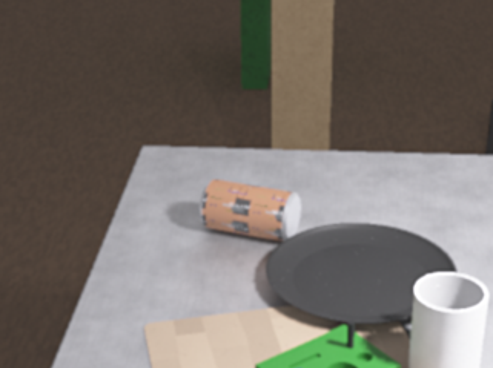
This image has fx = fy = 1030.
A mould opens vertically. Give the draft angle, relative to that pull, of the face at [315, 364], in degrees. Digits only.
86
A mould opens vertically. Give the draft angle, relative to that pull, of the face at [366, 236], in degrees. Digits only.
70
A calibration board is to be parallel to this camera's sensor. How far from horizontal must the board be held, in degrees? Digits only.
63
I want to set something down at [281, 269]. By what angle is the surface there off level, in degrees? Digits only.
22
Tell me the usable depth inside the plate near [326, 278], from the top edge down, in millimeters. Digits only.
14
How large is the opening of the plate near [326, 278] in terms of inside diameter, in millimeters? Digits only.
229
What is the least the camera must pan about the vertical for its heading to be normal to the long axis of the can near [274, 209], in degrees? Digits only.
22
